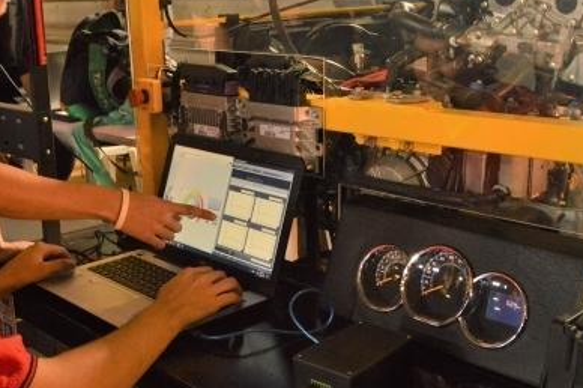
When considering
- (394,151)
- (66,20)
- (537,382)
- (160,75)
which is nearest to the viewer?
(537,382)

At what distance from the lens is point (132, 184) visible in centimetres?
282

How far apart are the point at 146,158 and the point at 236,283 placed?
577 mm

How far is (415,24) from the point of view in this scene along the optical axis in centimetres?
144

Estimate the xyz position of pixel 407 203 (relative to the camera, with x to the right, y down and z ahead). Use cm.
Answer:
(19, 2, 133)

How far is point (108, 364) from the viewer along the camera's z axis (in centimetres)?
116

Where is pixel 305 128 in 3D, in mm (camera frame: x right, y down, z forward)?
(25, -120, 1476)

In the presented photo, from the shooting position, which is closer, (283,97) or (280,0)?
(283,97)

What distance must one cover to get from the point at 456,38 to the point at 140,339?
0.71 metres

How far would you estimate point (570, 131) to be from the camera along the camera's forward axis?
112 cm

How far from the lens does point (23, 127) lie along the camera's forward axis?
1.97 metres

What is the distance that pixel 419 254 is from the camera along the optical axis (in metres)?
1.26

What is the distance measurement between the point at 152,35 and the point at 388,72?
0.61m

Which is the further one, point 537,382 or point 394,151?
point 394,151

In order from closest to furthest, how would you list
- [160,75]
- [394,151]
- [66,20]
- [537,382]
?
[537,382], [394,151], [160,75], [66,20]

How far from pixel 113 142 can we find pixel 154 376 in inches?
81.2

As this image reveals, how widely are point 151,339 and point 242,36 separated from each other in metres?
0.89

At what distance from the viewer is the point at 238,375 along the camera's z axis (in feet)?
4.01

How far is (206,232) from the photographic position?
5.13 feet

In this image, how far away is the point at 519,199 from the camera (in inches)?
50.4

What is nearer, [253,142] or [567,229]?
[567,229]

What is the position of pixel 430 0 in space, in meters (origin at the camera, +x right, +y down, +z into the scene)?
(0.26, -0.36, 1.51)

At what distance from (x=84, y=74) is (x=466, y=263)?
221 cm
